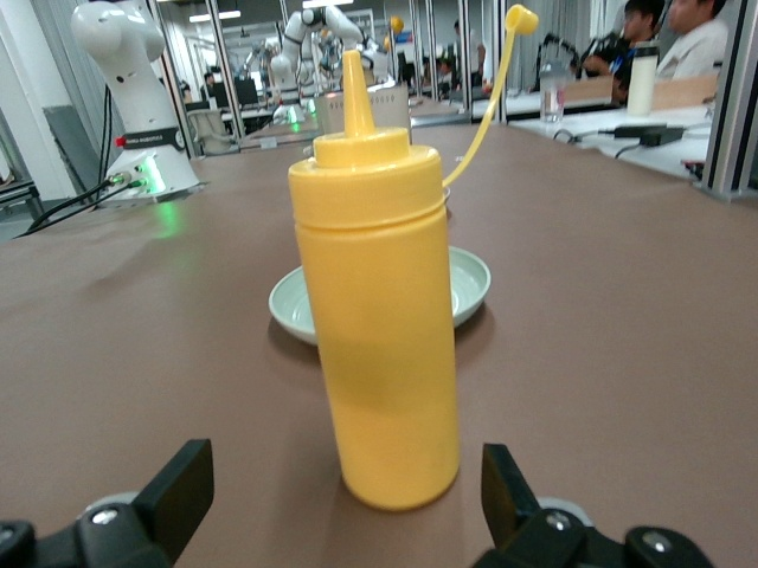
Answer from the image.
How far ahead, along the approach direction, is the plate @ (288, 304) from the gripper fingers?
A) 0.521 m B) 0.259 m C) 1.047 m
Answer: B
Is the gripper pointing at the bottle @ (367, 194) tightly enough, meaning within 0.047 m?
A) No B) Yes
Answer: A
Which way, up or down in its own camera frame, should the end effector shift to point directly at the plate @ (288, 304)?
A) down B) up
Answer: B
